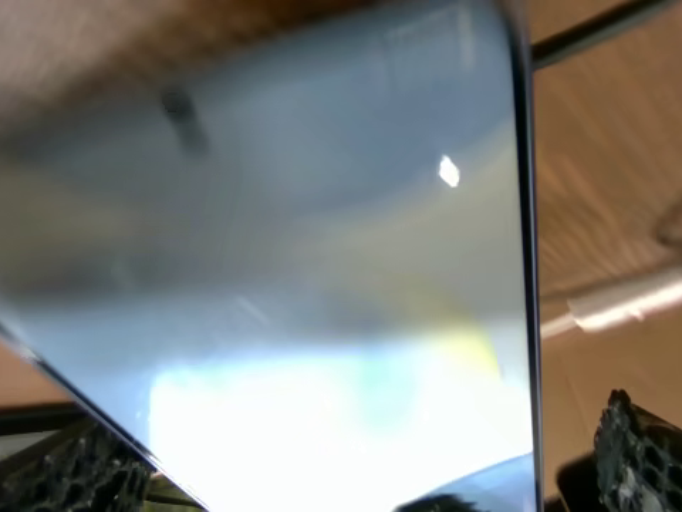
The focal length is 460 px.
the point at [583, 434] camera distance (millimeters) = 762
the point at [201, 76] camera distance (millimeters) = 107
the point at [46, 63] camera distance (millimeters) = 99
the point at [33, 104] camera distance (millimeters) = 107
the point at [625, 316] camera distance (millimeters) = 412
the point at [556, 292] camera distance (millimeters) = 382
